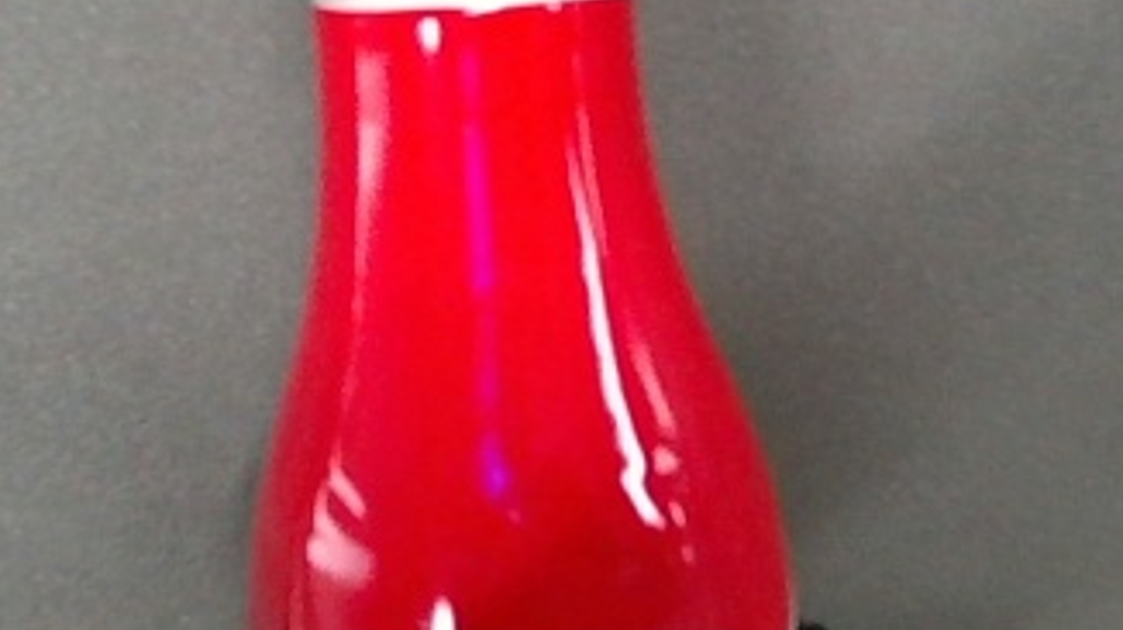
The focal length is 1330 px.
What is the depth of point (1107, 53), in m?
0.141
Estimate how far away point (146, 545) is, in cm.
14.4
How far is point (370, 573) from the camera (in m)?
0.099
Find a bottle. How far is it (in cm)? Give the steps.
Location: (521, 600)
Endpoints: (291, 385), (728, 385)
Apparent size = 728 - 291 = 437 px
Actual size ≈ 3.5 cm
Distance from the camera = focal length * actual size / apparent size = 1330 * 3.5 / 437 = 10.7 cm
